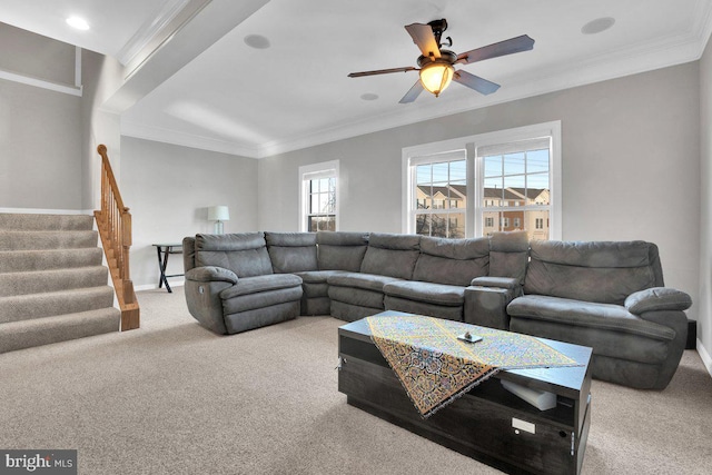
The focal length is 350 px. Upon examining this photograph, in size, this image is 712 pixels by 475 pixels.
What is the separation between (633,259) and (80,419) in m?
4.05

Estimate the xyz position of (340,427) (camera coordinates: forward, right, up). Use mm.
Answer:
(1888, -80, -1017)

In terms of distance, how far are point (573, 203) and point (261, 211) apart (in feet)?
18.7

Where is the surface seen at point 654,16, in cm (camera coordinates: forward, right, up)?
(288, 244, 181)

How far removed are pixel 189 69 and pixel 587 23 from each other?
13.0 feet

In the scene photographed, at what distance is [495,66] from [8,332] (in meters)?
5.24

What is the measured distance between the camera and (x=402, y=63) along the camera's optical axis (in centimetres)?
374

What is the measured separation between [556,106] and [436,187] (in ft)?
5.54

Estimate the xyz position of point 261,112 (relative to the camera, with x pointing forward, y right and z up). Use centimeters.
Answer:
(536, -143, 189)

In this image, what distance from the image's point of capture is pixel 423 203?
5.08 metres

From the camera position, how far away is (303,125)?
5.91 meters

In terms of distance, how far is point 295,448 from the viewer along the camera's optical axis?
1705 mm

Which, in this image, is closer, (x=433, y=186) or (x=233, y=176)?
(x=433, y=186)

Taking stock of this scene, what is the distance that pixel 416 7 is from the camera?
274cm

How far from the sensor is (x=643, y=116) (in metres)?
3.43

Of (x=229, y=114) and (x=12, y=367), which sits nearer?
(x=12, y=367)

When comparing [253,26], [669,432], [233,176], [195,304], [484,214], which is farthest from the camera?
[233,176]

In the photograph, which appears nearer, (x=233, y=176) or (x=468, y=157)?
(x=468, y=157)

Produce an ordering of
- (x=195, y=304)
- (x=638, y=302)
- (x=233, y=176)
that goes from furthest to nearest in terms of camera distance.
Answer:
(x=233, y=176) → (x=195, y=304) → (x=638, y=302)

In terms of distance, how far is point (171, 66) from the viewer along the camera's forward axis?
3.38 meters

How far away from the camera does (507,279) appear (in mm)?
3277

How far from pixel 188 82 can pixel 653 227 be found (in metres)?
5.30

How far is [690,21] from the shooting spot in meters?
2.95
